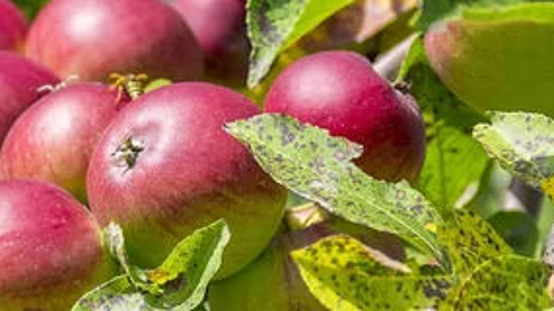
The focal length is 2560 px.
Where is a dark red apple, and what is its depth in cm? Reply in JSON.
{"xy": [183, 175], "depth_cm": 89.2}
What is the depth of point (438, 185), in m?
1.02
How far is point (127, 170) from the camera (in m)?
0.90
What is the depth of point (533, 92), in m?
0.90
